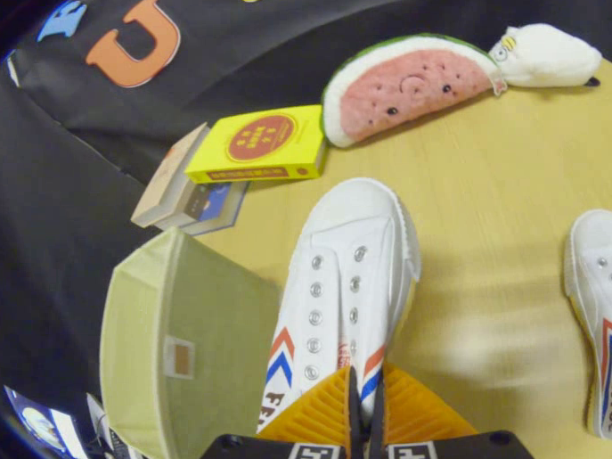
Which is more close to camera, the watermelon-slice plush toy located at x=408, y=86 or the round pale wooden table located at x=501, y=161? the round pale wooden table
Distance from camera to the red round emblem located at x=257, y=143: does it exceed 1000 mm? no
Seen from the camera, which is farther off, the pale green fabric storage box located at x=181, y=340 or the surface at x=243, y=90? the surface at x=243, y=90
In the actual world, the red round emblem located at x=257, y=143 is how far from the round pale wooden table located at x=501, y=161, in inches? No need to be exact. 16 in
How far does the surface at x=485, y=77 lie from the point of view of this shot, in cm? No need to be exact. 31 cm
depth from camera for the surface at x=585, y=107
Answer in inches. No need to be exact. 9 in
